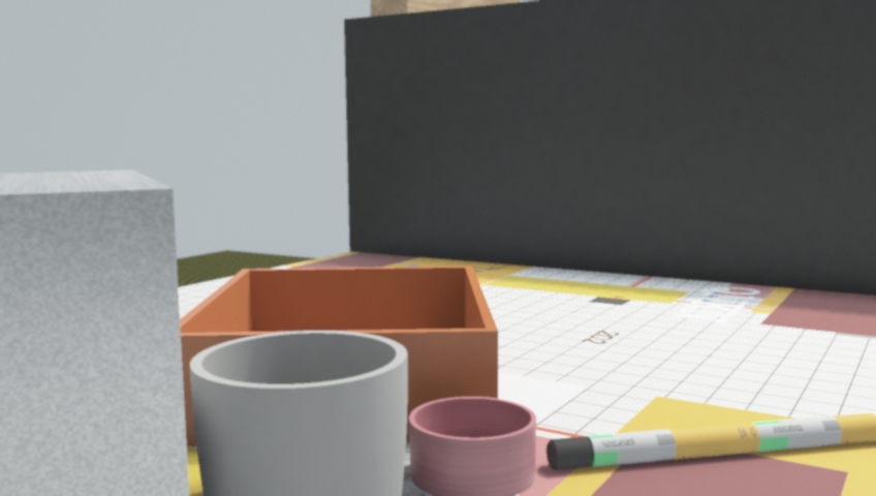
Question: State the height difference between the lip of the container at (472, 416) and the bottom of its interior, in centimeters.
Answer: 1.5 cm

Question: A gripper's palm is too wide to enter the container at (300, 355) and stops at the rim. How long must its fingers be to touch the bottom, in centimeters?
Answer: 4.3 cm

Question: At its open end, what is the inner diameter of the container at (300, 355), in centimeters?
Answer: 5.7 cm

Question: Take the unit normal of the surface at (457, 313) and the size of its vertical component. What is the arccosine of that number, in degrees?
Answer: 90°

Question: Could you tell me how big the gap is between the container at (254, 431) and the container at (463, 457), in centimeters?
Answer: 0.5 cm

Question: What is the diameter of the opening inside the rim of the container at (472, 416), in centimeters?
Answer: 3.8 cm

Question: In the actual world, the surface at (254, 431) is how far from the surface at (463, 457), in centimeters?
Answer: 6.8 cm

